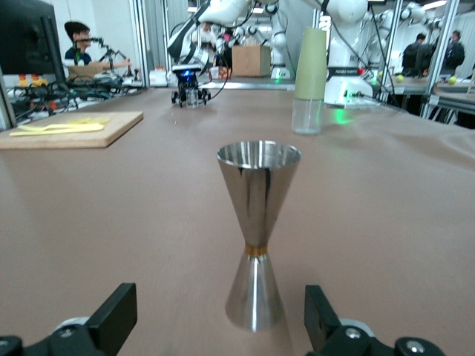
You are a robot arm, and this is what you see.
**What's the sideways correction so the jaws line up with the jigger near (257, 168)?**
Looks like 19 millimeters right.

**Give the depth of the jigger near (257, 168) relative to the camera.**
About 142 millimeters from the camera.

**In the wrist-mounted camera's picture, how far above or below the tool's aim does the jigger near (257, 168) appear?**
Offset is 70 millimeters up.

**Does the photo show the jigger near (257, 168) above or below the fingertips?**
The jigger near (257, 168) appears above the fingertips in the photo.

